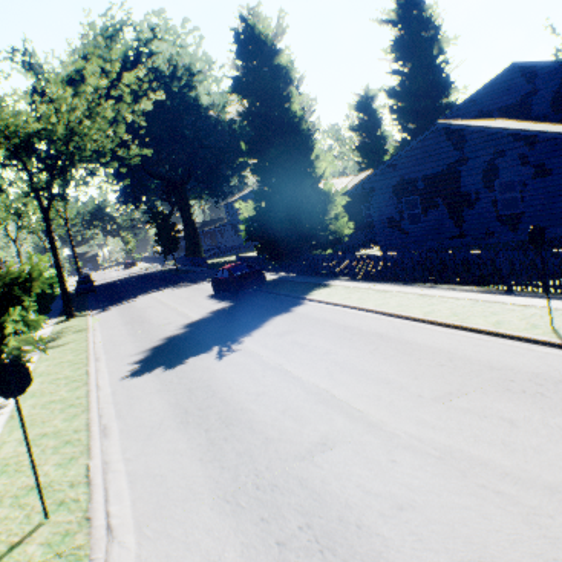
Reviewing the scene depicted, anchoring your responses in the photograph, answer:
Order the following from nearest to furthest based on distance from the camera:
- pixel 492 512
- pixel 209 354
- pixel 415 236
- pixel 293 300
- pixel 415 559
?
pixel 415 559
pixel 492 512
pixel 209 354
pixel 293 300
pixel 415 236

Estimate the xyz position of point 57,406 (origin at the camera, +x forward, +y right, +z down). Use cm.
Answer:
(1270, -566, 315)

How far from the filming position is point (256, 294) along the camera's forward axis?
26.2 m

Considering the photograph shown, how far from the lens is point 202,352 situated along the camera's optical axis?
15614 mm

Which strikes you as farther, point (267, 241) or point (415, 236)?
point (267, 241)

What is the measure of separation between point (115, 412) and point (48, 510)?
4.46 meters

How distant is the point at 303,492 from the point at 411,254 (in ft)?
47.2

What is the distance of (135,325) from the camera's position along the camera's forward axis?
2411cm

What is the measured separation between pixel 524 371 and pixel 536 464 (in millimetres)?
3296

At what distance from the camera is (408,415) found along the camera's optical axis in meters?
8.22

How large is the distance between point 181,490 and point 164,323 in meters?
15.9

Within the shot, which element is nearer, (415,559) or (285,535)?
(415,559)

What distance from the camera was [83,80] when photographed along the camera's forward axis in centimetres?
5659

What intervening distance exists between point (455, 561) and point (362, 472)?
6.72ft

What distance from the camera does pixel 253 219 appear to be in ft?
93.9

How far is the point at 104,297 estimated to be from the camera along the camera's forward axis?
43.3m

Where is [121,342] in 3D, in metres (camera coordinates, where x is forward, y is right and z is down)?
(20.42, -6.53, 2.46)

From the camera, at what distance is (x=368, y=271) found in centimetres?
2300

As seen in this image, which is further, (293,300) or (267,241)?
(267,241)

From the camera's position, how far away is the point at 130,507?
7253 millimetres

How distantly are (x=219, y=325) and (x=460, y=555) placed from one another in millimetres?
15325

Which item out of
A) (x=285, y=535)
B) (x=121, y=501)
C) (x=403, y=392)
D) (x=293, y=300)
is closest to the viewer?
(x=285, y=535)

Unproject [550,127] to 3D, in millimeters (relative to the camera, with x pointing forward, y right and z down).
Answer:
(21554, 12170, -6957)
